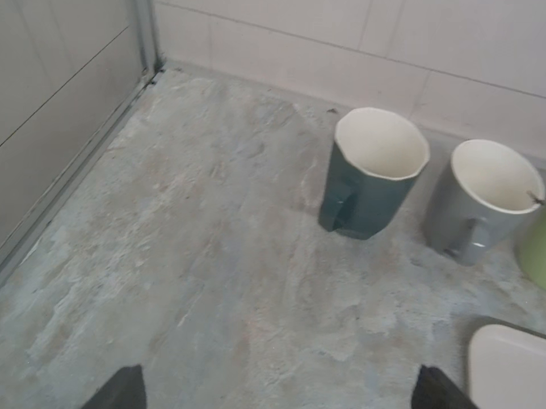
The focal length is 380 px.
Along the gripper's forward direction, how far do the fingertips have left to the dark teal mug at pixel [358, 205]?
around 0.235 metres
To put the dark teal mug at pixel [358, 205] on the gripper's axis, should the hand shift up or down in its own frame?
down
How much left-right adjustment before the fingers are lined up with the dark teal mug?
right by 0.079 metres
